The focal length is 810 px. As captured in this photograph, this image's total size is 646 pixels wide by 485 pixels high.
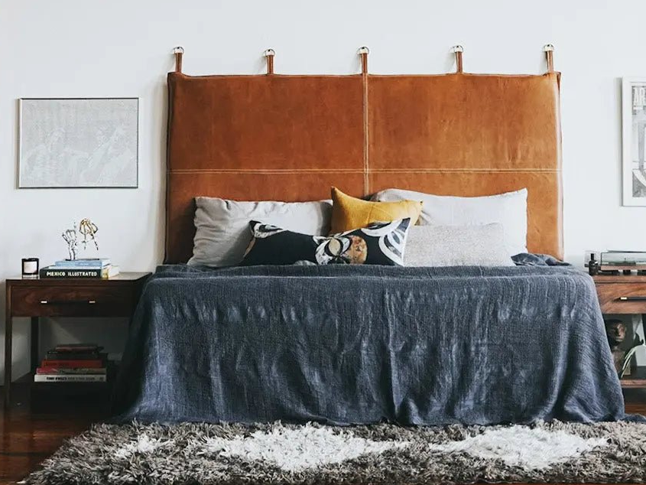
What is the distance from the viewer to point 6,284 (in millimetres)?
3375

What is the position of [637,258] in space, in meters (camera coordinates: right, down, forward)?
(1.37, 0.07, 3.46)

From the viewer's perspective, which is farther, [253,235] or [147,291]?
[253,235]

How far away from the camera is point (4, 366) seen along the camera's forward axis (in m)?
3.74

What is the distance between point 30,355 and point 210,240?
0.99 meters

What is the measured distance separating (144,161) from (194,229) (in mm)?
420

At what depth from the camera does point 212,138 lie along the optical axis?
12.8 feet

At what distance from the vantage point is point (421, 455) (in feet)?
8.00

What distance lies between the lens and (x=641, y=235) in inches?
152

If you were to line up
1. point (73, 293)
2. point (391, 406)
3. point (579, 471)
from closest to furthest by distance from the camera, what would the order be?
1. point (579, 471)
2. point (391, 406)
3. point (73, 293)

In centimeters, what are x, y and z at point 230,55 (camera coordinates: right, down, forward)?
(-45, -91, 396)

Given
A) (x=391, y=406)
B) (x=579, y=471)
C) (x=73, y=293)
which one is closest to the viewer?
(x=579, y=471)

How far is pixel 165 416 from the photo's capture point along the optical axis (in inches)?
112

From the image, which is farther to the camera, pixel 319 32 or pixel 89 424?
pixel 319 32

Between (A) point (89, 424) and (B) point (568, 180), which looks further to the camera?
(B) point (568, 180)

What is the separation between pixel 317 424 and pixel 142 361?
0.65 m

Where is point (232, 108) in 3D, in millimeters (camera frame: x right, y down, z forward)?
(-435, -644, 3906)

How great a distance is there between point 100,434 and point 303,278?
2.84ft

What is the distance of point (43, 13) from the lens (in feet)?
13.1

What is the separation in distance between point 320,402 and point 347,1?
207cm

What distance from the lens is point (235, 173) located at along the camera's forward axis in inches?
154

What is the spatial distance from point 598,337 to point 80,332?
94.1 inches

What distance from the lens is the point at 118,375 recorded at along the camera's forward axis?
116 inches
